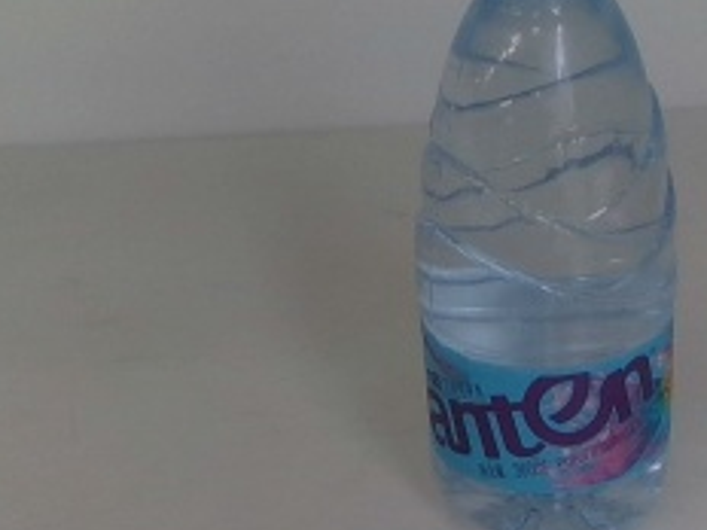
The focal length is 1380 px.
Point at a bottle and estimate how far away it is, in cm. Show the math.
Location: (550, 190)
Edge pixels: (422, 210), (675, 210)
Span in the image = 675 - 422 = 253 px
Physical span ~ 5.9 cm
Depth = focal length * physical span / span in the image = 1380 * 5.9 / 253 = 32.2 cm
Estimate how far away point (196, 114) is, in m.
0.634
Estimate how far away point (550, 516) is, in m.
0.361
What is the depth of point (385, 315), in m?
0.485
